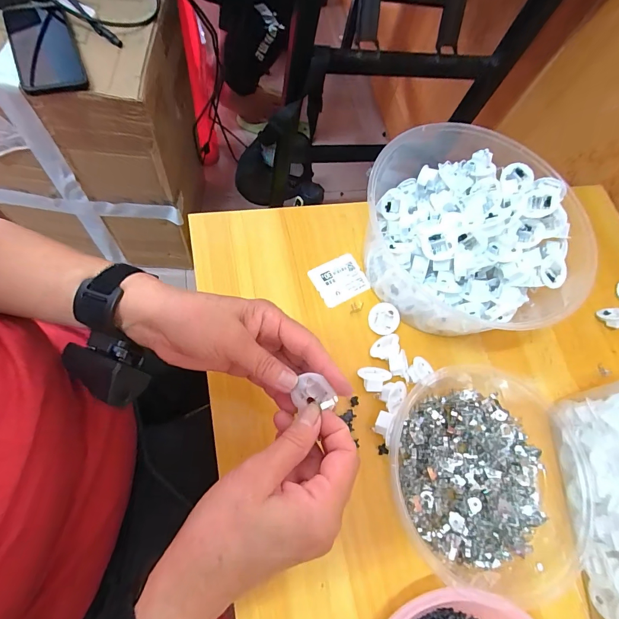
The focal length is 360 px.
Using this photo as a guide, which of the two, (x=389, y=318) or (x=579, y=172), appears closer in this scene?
(x=389, y=318)

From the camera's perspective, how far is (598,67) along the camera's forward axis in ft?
1.878

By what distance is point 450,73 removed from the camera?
61.3 centimetres

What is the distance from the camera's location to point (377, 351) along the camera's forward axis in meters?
0.368

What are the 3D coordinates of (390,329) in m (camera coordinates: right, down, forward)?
(0.086, 0.022, 0.379)

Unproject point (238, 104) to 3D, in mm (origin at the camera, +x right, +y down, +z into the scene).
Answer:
(-199, -577, 1003)

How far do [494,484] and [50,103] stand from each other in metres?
0.684

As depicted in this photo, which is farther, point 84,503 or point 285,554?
point 84,503

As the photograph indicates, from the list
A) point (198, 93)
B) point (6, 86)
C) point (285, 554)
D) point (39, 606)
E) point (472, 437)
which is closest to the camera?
point (285, 554)

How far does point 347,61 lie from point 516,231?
0.392 metres

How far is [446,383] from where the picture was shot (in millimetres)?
364

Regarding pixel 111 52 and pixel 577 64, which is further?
pixel 577 64

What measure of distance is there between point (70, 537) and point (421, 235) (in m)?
0.402

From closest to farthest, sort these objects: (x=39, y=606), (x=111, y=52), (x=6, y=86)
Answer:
(x=39, y=606) → (x=6, y=86) → (x=111, y=52)

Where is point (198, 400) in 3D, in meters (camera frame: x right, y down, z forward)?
(-0.141, 0.116, 0.456)

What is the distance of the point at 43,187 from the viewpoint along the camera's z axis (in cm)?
62.1

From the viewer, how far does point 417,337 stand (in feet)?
1.331

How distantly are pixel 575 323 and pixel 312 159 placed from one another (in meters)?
0.578

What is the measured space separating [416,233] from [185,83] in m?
0.598

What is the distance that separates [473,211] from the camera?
0.365 meters

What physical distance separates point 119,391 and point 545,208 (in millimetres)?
403

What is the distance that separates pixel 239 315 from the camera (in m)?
0.249

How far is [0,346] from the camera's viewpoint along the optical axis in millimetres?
261
